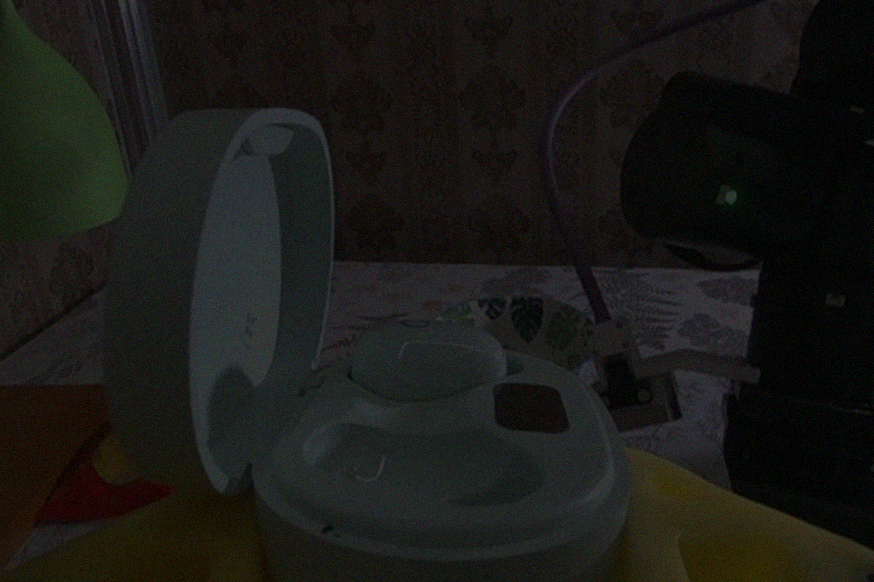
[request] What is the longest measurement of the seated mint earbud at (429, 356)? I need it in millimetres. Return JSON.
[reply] {"estimate_mm": 21}
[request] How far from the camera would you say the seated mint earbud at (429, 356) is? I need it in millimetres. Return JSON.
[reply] {"estimate_mm": 99}
